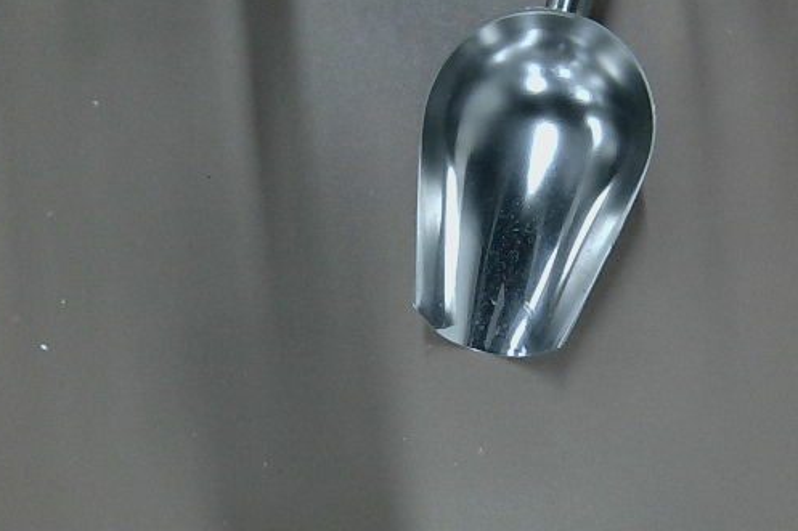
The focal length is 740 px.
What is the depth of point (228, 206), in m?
0.354
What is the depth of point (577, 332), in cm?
35.0
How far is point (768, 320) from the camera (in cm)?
34.8
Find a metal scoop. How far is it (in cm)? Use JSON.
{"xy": [537, 140], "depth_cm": 32.6}
